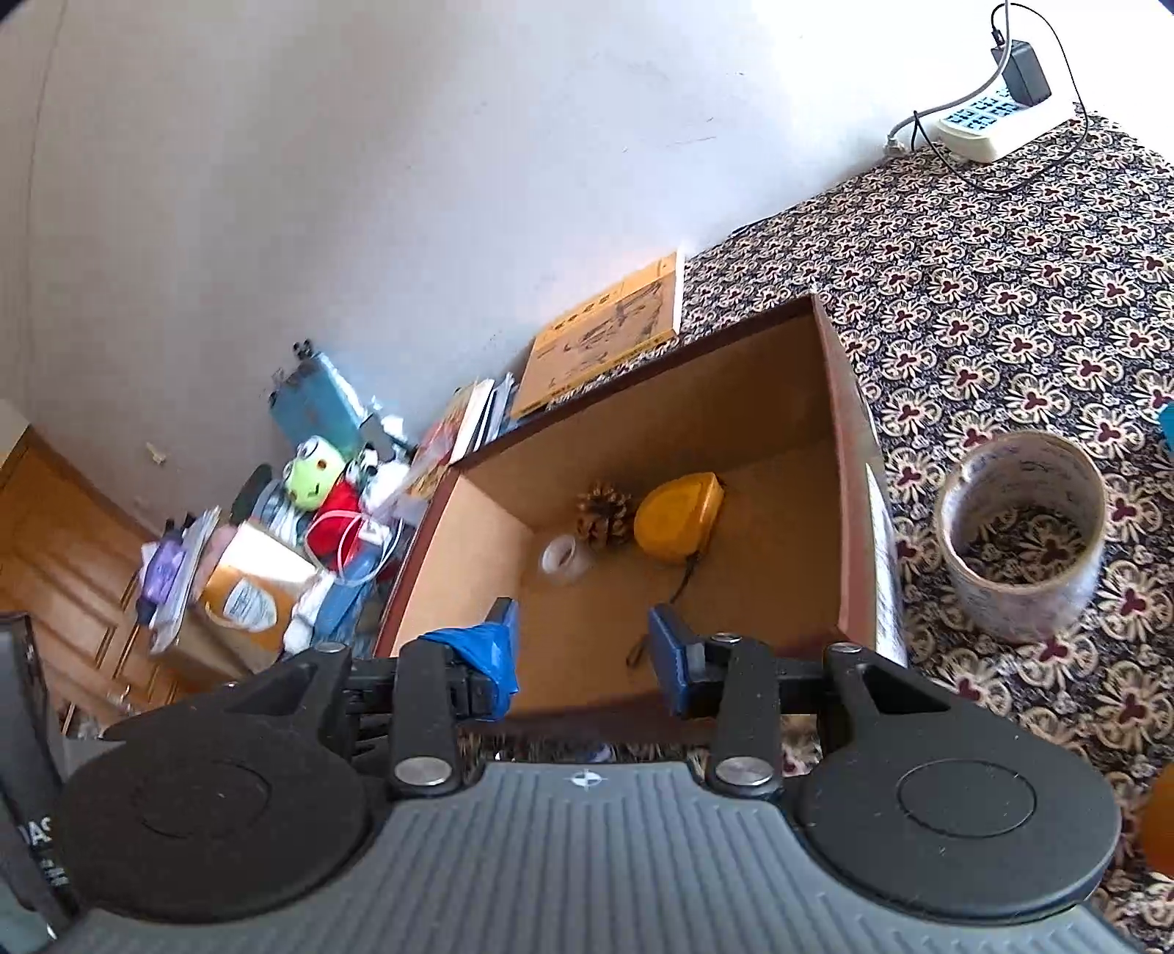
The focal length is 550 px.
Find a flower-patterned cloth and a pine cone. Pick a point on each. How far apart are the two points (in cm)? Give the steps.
Flower-patterned cloth: at (980, 316), depth ~ 29.3 cm
Pine cone: at (605, 511), depth ~ 39.5 cm
Gap in the image plane ~ 29.1 cm
Depth gap = 39.5 - 29.3 = 10.2 cm
Total distance = sqrt(gap in the image plane**2 + depth gap**2) = sqrt(29.1**2 + 10.2**2) = 30.8 cm
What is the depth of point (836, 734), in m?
0.07
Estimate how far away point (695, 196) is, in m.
0.58
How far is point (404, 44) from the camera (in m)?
0.47
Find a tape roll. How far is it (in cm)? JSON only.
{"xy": [1025, 468], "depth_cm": 19.6}
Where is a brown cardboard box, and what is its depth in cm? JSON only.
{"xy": [760, 402], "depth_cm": 32.9}
